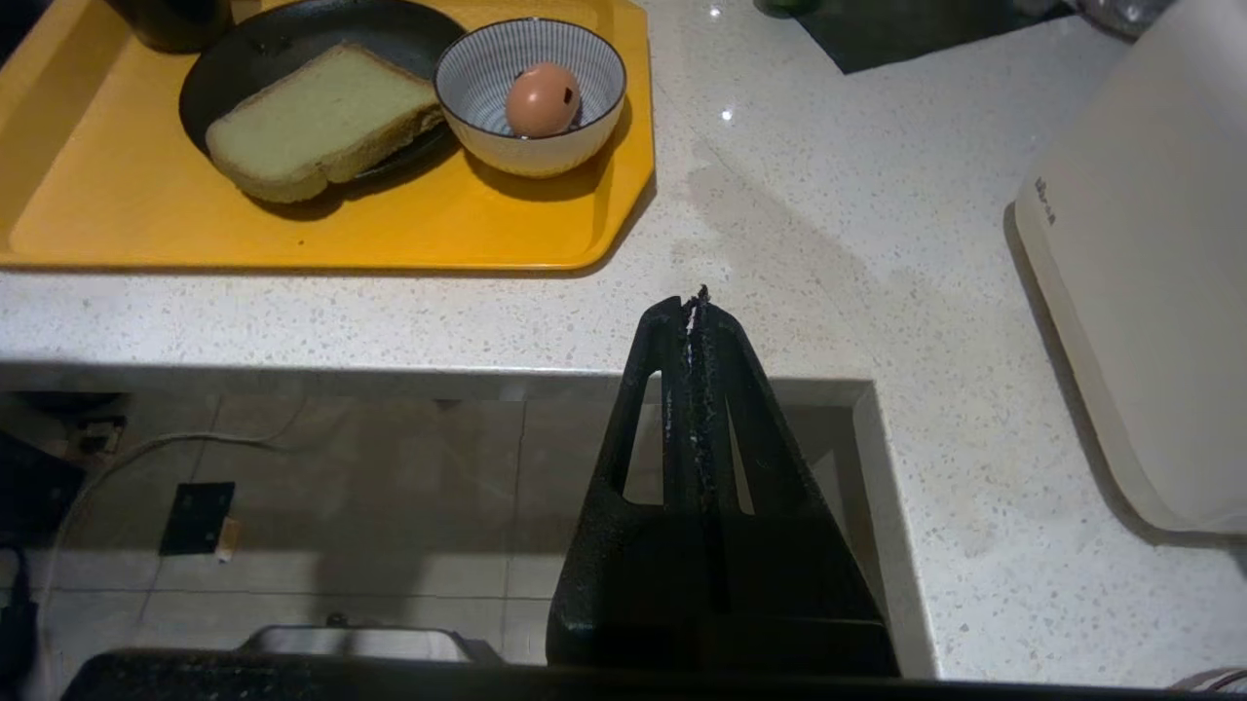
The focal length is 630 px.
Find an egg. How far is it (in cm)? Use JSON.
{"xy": [543, 98], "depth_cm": 38.8}
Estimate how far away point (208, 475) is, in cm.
119.0
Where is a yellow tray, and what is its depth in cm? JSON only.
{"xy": [119, 201], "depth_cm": 39.5}
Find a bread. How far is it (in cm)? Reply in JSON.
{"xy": [314, 129], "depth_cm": 38.7}
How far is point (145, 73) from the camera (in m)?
0.457
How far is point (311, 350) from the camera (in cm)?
34.3
